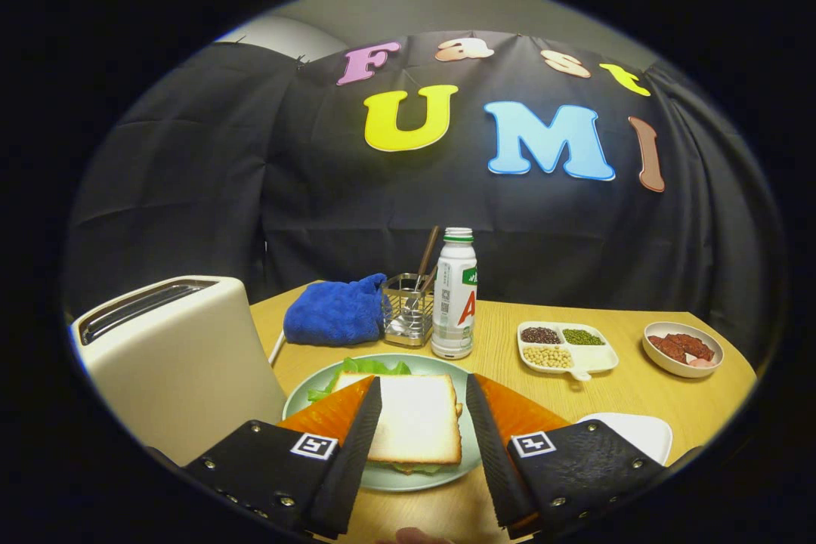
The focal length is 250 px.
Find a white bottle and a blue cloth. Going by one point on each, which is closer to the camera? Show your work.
White bottle: pixel (455, 298), depth ≈ 29.9 cm
Blue cloth: pixel (336, 310), depth ≈ 35.5 cm
Comparison: 29.9 < 35.5
Closer to the camera: white bottle
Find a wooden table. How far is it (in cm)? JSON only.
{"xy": [617, 393], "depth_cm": 20.0}
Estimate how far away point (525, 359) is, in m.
0.285
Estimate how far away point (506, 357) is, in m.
0.318
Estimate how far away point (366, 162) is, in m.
0.612
